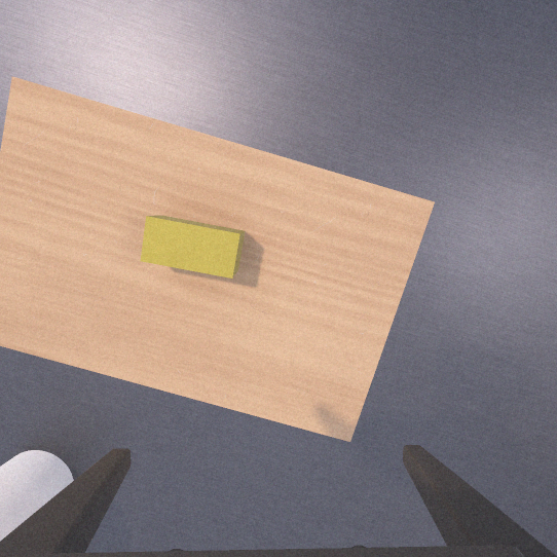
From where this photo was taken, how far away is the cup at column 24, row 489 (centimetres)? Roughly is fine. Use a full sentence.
The distance between the lens and the cup at column 24, row 489 is 30 cm.
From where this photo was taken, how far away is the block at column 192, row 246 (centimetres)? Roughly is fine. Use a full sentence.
Measured from the camera, the block at column 192, row 246 is 28 cm away.
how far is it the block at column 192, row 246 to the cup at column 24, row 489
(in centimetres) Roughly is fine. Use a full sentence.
The segment joining the block at column 192, row 246 and the cup at column 24, row 489 has a length of 22 cm.
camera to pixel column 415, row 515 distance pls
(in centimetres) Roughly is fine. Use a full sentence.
The range from the camera to pixel column 415, row 515 is 35 cm.
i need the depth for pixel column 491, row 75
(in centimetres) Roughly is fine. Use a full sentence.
In camera coordinates, pixel column 491, row 75 has a depth of 29 cm.
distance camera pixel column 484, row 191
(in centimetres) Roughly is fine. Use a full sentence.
Pixel column 484, row 191 lies at roughly 31 cm from the camera.
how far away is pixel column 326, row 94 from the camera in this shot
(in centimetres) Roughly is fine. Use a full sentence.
Pixel column 326, row 94 has a depth from the camera of 30 cm.
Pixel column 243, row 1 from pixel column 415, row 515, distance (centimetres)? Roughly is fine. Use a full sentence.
The estimated distance from pixel column 415, row 515 to pixel column 243, row 1 is 43 cm.
